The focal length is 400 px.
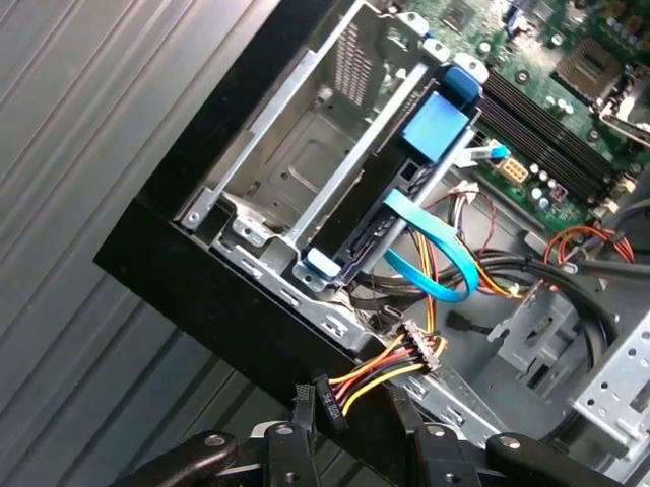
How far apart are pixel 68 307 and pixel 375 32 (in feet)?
1.128

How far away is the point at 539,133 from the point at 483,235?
0.308ft

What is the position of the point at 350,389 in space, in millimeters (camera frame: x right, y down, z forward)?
(11, 60, 172)

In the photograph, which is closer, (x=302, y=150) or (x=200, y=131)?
(x=200, y=131)

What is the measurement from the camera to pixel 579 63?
32.5cm

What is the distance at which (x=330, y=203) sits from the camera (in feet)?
0.646

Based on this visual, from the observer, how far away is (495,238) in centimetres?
34.8

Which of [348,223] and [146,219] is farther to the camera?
[348,223]

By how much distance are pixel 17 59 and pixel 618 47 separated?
1.671 feet

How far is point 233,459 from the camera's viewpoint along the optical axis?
0.097 m

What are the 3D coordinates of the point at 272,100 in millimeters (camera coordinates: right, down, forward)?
(-23, -66, 179)

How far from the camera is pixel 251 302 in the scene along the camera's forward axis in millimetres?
177

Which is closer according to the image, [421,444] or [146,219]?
[421,444]

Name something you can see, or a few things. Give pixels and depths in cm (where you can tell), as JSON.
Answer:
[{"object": "disk", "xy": [378, 221], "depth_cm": 19.6}, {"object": "light-blue flat cable", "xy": [437, 254]}, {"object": "black power connector", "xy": [328, 401], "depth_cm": 16.4}]

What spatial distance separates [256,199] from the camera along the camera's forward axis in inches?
13.61

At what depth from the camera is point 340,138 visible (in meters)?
0.345

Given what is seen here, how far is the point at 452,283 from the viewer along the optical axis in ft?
0.942

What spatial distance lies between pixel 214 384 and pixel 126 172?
0.205 metres
